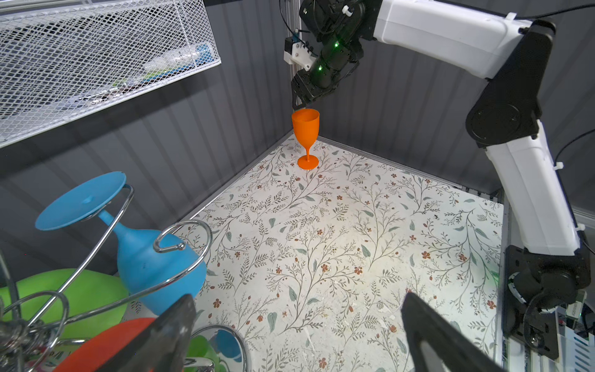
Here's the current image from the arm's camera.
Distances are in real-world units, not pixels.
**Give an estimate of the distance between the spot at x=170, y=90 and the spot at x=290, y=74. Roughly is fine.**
about 45 cm

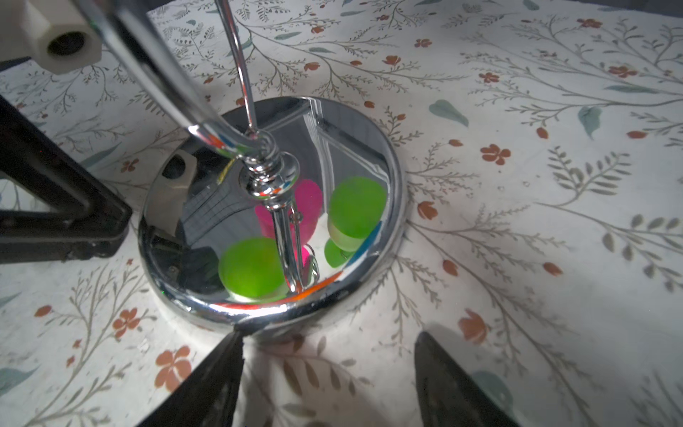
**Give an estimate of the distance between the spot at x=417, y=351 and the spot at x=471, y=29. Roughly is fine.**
about 28 cm

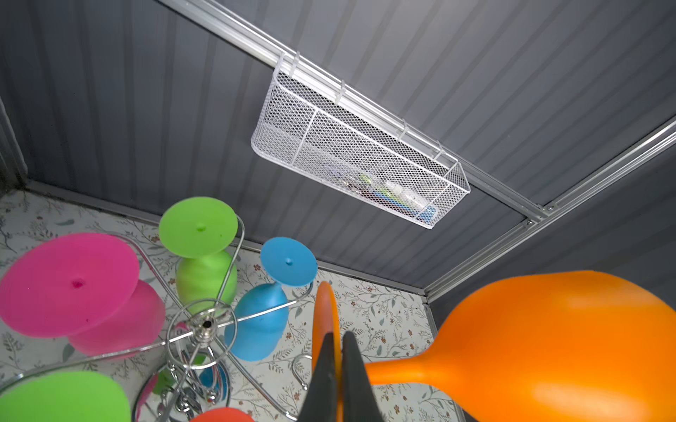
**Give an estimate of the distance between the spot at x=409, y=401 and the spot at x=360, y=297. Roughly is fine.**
about 27 cm

